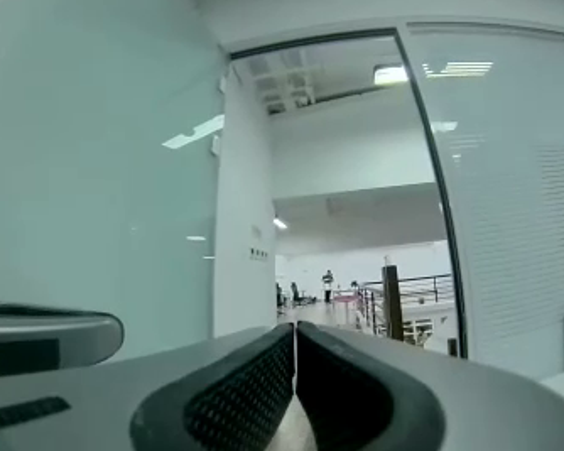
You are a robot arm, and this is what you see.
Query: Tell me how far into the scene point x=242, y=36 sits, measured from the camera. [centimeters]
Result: Its depth is about 123.9 centimeters.
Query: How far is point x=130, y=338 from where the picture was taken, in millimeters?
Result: Close to 875 millimeters.
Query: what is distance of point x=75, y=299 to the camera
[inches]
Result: Roughly 26.8 inches from the viewpoint.
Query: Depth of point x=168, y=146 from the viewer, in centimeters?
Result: Point x=168, y=146 sits about 114.7 centimeters away.
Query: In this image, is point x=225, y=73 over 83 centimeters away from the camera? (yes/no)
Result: yes
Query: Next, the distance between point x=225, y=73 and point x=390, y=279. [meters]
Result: 2.377 meters
